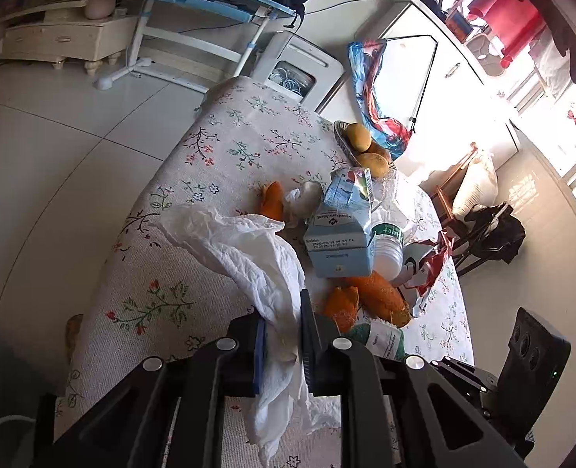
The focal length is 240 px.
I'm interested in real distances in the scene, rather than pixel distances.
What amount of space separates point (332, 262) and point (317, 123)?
0.286 meters

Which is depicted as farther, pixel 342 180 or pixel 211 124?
pixel 211 124

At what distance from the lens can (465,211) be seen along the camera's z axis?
1089 mm

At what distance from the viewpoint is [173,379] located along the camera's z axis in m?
0.061

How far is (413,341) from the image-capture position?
8.91 inches

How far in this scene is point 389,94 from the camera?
935mm

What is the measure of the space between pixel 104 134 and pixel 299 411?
940mm

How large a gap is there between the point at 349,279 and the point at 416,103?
1179 mm

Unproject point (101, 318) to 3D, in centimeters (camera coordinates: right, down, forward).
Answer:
(-10.2, 4.6, 9.6)

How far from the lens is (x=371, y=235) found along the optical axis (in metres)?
0.164

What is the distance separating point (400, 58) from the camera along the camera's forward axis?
0.784 m

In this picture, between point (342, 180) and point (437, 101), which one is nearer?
point (342, 180)

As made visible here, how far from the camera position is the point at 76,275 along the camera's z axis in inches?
15.58

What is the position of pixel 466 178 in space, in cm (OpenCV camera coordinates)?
(110.2, -34.6, 115.7)

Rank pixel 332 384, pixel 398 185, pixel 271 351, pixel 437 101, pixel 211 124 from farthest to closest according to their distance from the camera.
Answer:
pixel 437 101 > pixel 398 185 > pixel 211 124 > pixel 271 351 > pixel 332 384

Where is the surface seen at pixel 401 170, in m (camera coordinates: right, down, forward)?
(0.689, -0.385, 1.319)

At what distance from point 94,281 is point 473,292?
1.759 metres

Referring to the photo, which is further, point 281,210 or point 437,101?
point 437,101

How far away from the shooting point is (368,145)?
0.391 m

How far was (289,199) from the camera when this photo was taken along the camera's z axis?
7.70 inches

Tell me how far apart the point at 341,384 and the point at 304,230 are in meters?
0.159

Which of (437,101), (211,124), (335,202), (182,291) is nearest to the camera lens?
(182,291)

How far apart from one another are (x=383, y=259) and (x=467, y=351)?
277 millimetres
